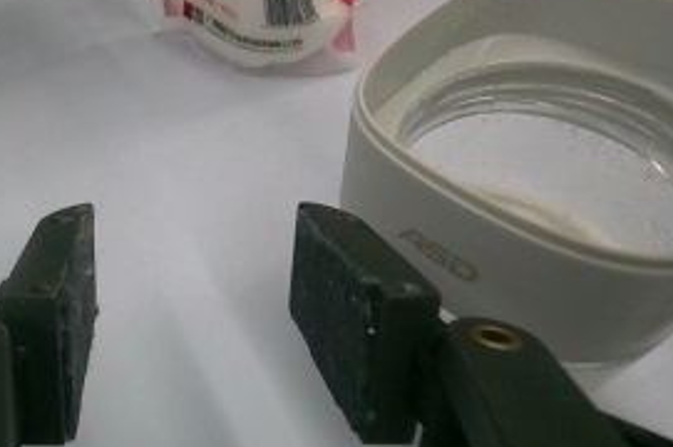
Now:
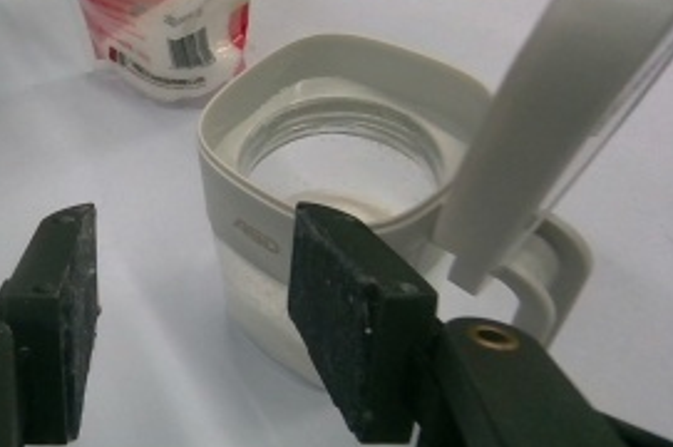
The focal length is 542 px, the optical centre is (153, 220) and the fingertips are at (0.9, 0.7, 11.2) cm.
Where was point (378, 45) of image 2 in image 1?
out of view
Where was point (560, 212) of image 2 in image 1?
out of view
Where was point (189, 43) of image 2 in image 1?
out of view
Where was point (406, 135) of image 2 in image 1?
[636, 118]
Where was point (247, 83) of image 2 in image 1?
[416, 37]
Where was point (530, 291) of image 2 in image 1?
out of view
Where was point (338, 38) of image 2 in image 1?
out of view
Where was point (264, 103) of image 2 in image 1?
[430, 66]
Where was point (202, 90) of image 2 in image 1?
[298, 55]
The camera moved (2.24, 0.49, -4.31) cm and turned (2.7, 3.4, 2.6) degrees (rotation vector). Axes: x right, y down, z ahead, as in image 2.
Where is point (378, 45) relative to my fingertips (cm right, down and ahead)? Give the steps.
Same point in image 1: out of view, so can't triangulate
Depth by eye ≈ 17.0 cm
Right of the camera = (x - centre x) × depth / focal length = (378 - 153) × 17.0 / 542 = 7.1 cm
Down from the camera = (y - centre y) × depth / focal length = (45 - 220) × 17.0 / 542 = -5.5 cm
From the fingertips = (right, down, depth) - fingertips = (7.1, -5.5, 17.0) - (0.9, 0.7, 11.2) = (6.2, -6.2, 5.8) cm
Is that point where the fingertips would close? no
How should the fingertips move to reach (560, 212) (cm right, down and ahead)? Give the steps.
Same point in image 1: out of view, so can't triangulate
Depth by eye ≈ 23.2 cm
Right of the camera ≈ 17.6 cm
Down from the camera ≈ -0.3 cm
From the fingertips = (right, down, depth) - fingertips = (17.6, -0.3, 23.2) - (0.9, 0.7, 11.2) = (16.7, -1.0, 12.0) cm
Is that point where the fingertips would close? no
